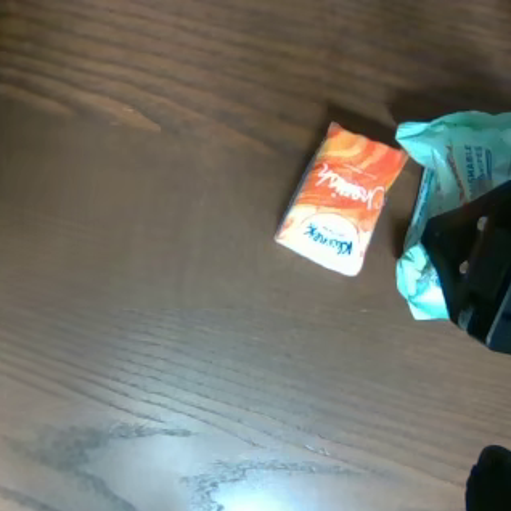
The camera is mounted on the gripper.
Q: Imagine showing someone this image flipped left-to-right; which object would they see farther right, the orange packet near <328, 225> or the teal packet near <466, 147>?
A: the orange packet
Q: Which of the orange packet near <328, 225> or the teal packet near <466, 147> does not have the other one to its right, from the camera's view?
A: the teal packet
